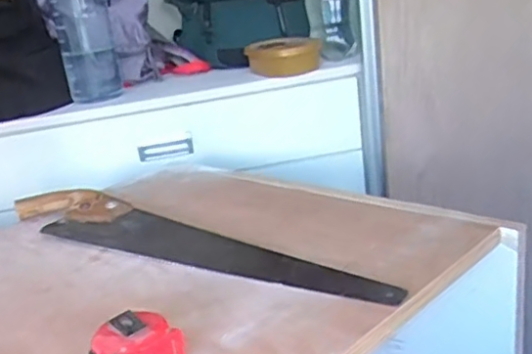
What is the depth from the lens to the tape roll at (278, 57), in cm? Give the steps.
Edges: (244, 54), (321, 47)
Physical size across the view ≈ 15.5 cm
Apparent size = √((321 - 244)² + (54 - 47)²) = 77 px
Focal length ≈ 600 px
Depth = focal length × physical size / apparent size = 600 × 15.5 / 77 = 120.8 cm
